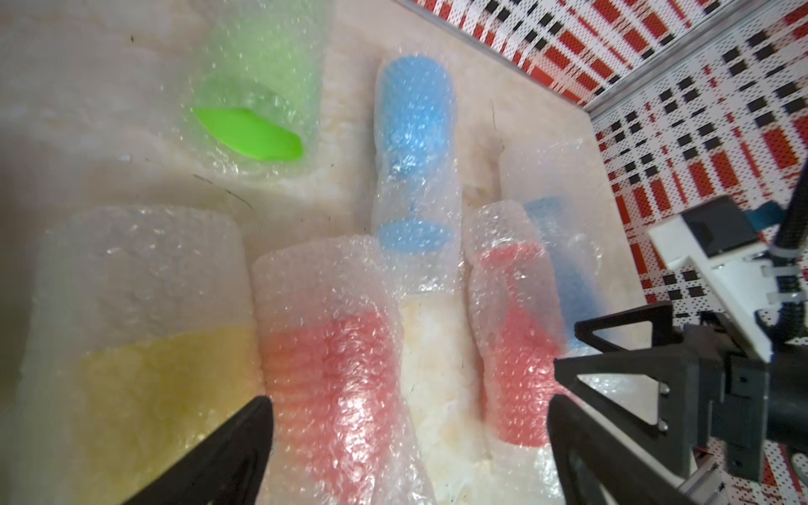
**Question:** Does the red goblet fall inside a 8.5 centimeters radius around the gripper's fingertips?
**Answer:** no

**Question:** Looking at this image, is the bubble wrap at [144, 262] placed to the right or the left of the red goblet?
**Answer:** left

**Question:** Vertically in the frame, which direction is the bubble wrap at [144, 262] from the red goblet: down or up?
**Answer:** up

